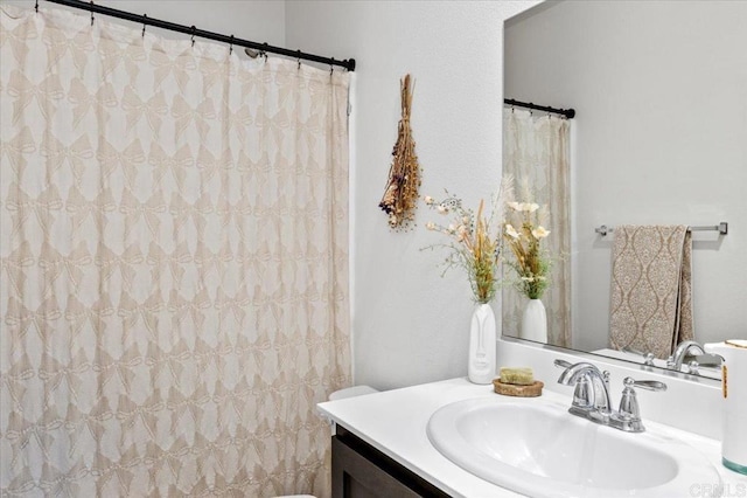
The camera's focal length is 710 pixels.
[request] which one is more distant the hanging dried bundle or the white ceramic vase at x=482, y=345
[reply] Given the hanging dried bundle and the white ceramic vase at x=482, y=345, the farther one from the lens is the hanging dried bundle.
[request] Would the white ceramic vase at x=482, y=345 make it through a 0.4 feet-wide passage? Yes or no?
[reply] yes
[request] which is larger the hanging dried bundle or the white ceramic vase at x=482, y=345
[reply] In actual size, the bigger of the white ceramic vase at x=482, y=345 and the hanging dried bundle is the hanging dried bundle.
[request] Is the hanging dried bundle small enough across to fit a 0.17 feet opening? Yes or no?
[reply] no
